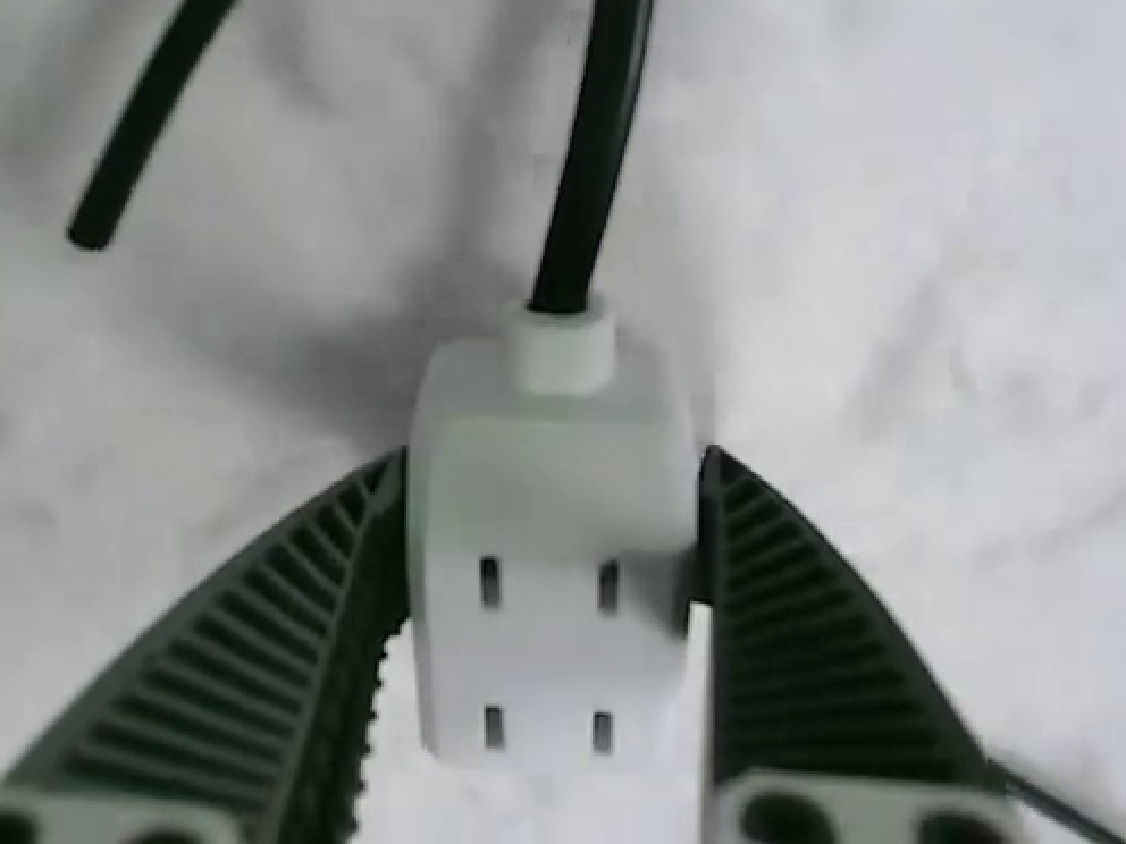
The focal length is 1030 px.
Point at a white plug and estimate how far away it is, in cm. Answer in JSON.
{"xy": [555, 452], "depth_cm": 9.8}
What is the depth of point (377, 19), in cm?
11.0
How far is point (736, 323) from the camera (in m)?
0.13
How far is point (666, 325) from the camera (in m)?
0.13
